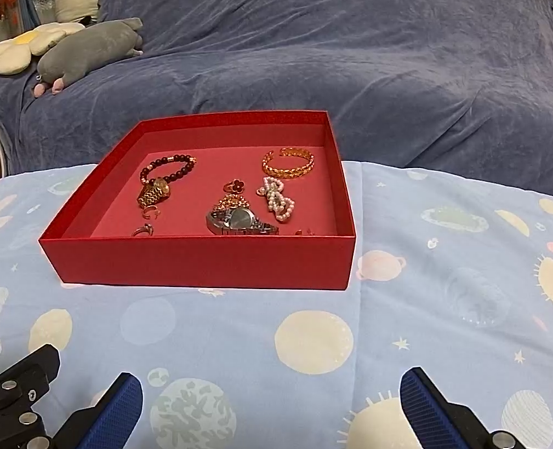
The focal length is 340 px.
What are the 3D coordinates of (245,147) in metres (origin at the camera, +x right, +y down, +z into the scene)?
(-0.038, -0.099, 0.422)

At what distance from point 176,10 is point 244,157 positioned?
1183mm

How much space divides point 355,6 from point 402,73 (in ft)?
1.396

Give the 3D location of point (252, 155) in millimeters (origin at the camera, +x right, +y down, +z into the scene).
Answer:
(-28, -84, 404)

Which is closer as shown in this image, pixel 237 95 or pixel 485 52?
pixel 237 95

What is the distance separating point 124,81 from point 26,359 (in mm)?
938

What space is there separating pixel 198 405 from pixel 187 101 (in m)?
0.798

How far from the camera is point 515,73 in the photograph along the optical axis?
843mm

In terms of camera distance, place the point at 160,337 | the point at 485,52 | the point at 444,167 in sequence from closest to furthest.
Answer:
the point at 160,337 < the point at 444,167 < the point at 485,52

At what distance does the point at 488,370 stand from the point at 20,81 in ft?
4.651

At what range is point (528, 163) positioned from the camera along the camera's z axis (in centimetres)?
70.3

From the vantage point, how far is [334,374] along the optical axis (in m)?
0.184

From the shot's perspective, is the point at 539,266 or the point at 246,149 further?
the point at 246,149

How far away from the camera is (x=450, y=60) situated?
890 millimetres

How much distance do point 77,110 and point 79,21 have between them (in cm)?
91.1

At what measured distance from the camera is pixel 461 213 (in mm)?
302

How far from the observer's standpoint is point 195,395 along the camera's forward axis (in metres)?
0.174

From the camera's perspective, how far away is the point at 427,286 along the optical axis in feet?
0.765

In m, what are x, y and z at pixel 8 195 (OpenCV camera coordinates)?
(-0.406, -0.063, 0.396)

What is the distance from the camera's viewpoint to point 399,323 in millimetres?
211

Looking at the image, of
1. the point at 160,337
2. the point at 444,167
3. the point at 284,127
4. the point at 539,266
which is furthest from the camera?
the point at 444,167

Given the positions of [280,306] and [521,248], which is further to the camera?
[521,248]

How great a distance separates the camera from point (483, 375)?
17.3 centimetres
